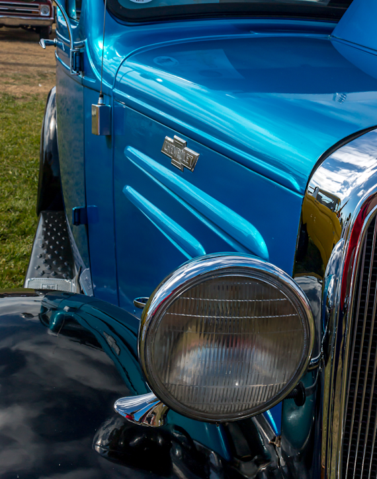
So which is further, the hood side panel seen at (190, 208) or the metal step plate?
Options: the hood side panel | the metal step plate
Answer: the metal step plate
Looking at this photo, what's the depth of the black fender seen at (49, 160)?
Options: 466 cm | 293 cm | 184 cm
Answer: 293 cm
Tell me the depth offset from the headlight rim seen at (201, 275) to the point at (376, 40).
Options: 54 cm | 233 cm | 112 cm | 26 cm
Answer: 54 cm
Is distance camera to the headlight lens seen at (225, 338) smaller than 200 cm?
Options: No | Yes
Answer: Yes
distance from camera to the point at (290, 168)?
Options: 130 cm | 66 cm
Answer: 130 cm
Estimate the camera's range to the point at (310, 228).
Options: 213 cm | 125 cm
Answer: 125 cm
